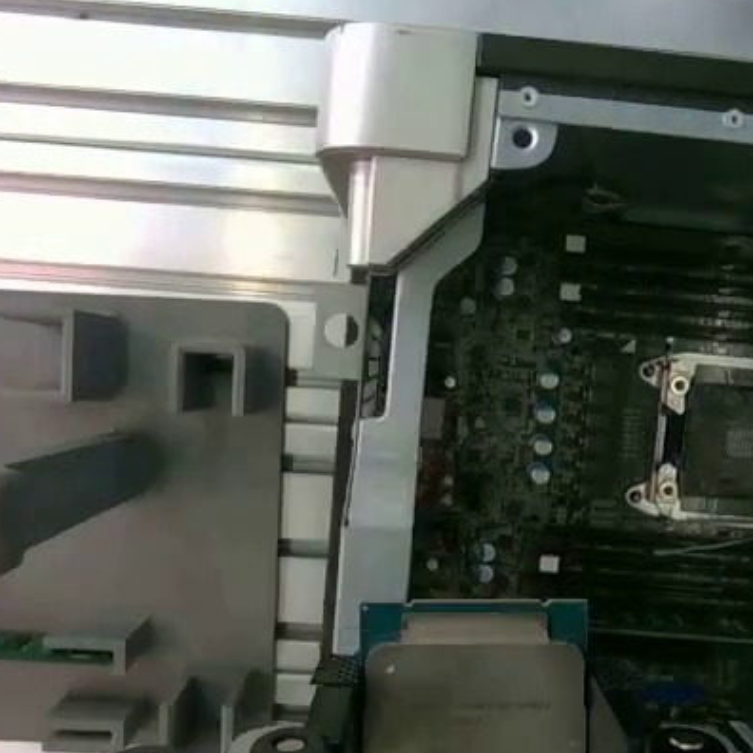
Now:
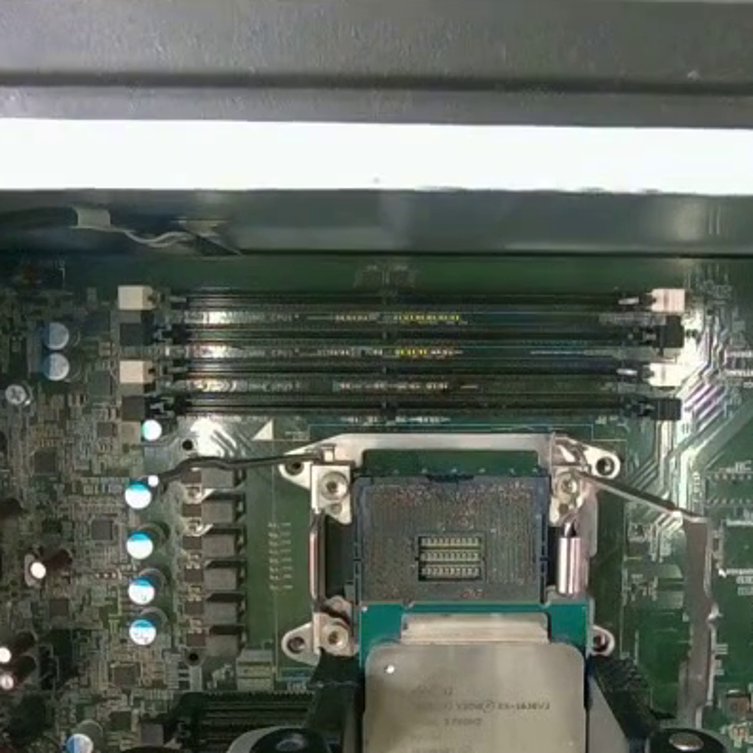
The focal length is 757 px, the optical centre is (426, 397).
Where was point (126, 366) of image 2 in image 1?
[566, 287]
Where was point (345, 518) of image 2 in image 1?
[680, 409]
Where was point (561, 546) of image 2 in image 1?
out of view
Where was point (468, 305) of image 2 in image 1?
out of view
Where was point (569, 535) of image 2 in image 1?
out of view
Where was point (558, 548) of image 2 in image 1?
out of view
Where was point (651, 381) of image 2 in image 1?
out of view
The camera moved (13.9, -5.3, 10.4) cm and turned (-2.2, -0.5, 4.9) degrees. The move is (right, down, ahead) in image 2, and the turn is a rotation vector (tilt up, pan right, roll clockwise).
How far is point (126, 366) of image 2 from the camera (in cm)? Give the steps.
Match in image 1: (566, 287)
Lens distortion: small
Without the rotation = (566, 287) rotated by (2.2, 0.5, -4.9) degrees = (563, 245)
Shift in x = 563 − 126 = 437 px
Pixels from centre = 563 − 426 = 137 px
Depth = (focal length × move right − pixels from centre × move ahead) ÷ shift = (757 × 13.9 − 137 × 10.4) ÷ 437 = (10522.3 − 1424.8) ÷ 437 = 9097.5 ÷ 437 = 20.8 cm
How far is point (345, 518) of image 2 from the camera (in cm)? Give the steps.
Match in image 1: (680, 409)
Lens distortion: small
Without the rotation = (680, 409) rotated by (2.2, 0.5, -4.9) degrees = (686, 358)
Shift in x = 686 − 345 = 341 px
Pixels from centre = 686 − 426 = 260 px
Depth = (focal length × move right − pixels from centre × move ahead) ÷ shift = (757 × 13.9 − 260 × 10.4) ÷ 341 = (10522.3 − 2704) ÷ 341 = 7818.3 ÷ 341 = 22.9 cm
